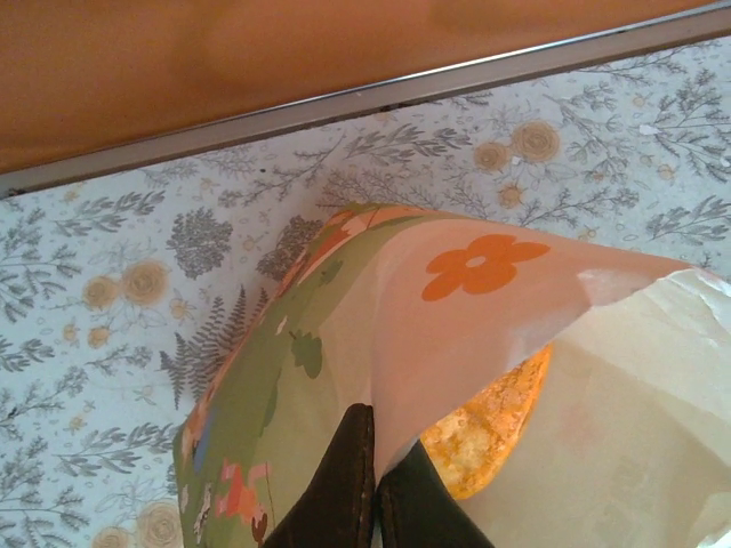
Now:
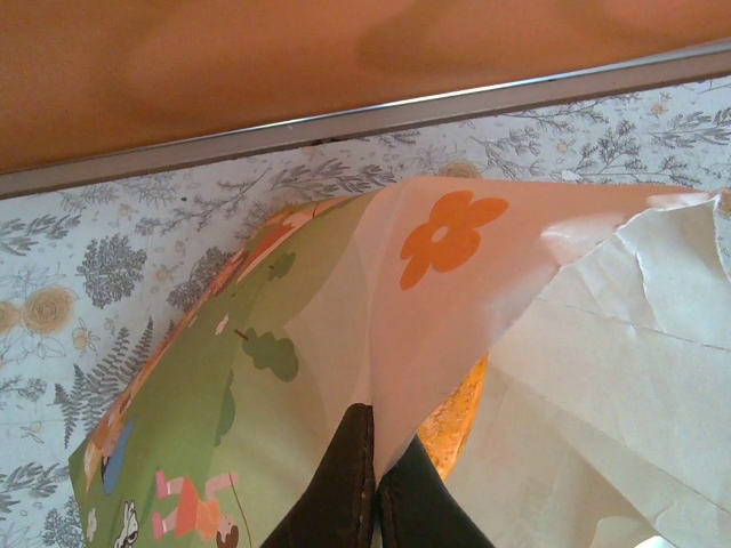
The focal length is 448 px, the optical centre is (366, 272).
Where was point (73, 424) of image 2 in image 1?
[181, 387]
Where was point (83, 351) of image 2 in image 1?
[182, 320]
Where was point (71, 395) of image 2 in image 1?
[175, 361]
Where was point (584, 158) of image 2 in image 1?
[662, 111]
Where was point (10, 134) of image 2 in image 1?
[93, 114]
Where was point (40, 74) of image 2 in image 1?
[126, 53]
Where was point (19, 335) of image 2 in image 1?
[121, 307]
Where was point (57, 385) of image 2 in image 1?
[162, 352]
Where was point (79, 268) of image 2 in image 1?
[169, 242]
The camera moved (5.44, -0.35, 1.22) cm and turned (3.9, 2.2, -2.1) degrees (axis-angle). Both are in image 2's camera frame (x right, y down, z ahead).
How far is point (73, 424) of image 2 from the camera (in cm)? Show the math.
In image 1: (181, 387)
Lens distortion: small
Without the rotation = (181, 387) rotated by (-3.9, -2.2, 2.1) degrees = (152, 415)
Shift in x = 152 - 73 = 79 px
Pixels from centre = 152 - 366 = -214 px
Depth = (focal length · move right - pixels from centre · move ahead) / shift = (448 · 5.44 - (-214) · 1.22) / 79 = (2437.12 - (-261.08)) / 79 = 2698.2 / 79 = 34.2 cm
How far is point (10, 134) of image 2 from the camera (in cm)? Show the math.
In image 1: (93, 114)
Lens distortion: small
Without the rotation = (93, 114) rotated by (-3.9, -2.2, 2.1) degrees = (81, 134)
Shift in x = 81 - 10 = 71 px
Pixels from centre = 81 - 366 = -285 px
Depth = (focal length · move right - pixels from centre · move ahead) / shift = (448 · 5.44 - (-285) · 1.22) / 71 = (2437.12 - (-347.7)) / 71 = 2784.82 / 71 = 39.2 cm
